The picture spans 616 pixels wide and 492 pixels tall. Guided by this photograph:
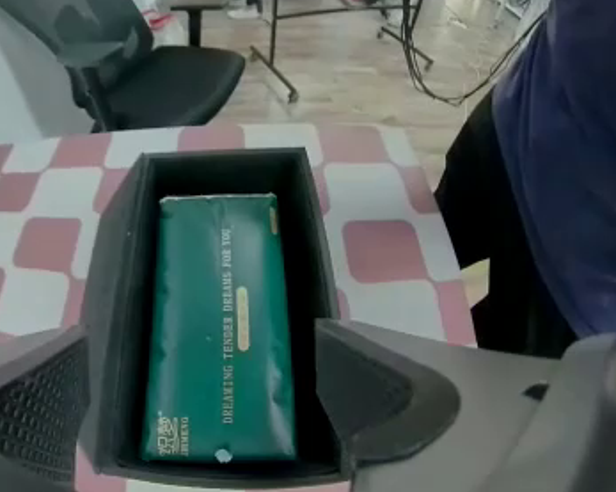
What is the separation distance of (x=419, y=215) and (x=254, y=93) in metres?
1.360

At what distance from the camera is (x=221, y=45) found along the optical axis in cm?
147.4

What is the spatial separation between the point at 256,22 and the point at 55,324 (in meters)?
2.405

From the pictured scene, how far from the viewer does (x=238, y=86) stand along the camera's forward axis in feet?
4.346

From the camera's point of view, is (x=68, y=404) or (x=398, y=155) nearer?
(x=68, y=404)

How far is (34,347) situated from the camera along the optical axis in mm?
43

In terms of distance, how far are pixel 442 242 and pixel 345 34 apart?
87.35 inches

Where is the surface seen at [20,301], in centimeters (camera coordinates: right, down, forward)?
(-26.7, 7.3, 16.5)

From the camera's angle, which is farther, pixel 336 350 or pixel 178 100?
pixel 178 100

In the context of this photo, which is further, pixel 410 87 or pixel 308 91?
pixel 410 87

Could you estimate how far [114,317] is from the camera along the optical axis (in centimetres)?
11.6

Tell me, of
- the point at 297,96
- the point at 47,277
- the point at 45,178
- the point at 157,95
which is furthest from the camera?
the point at 297,96

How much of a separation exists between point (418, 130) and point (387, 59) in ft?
2.411

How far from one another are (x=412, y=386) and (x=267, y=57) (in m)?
1.890

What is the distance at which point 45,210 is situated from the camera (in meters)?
0.200

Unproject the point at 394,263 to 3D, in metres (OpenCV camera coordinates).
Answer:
(0.085, 0.018, 0.279)

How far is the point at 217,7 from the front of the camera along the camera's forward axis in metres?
0.665

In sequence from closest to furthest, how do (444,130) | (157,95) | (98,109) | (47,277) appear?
1. (47,277)
2. (98,109)
3. (157,95)
4. (444,130)

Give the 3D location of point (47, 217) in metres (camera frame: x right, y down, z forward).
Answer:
(-0.278, -0.019, 0.199)

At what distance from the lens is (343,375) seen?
0.278 feet

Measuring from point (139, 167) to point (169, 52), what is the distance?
102.8 centimetres

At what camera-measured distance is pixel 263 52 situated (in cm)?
150.3

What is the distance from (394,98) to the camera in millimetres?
1549
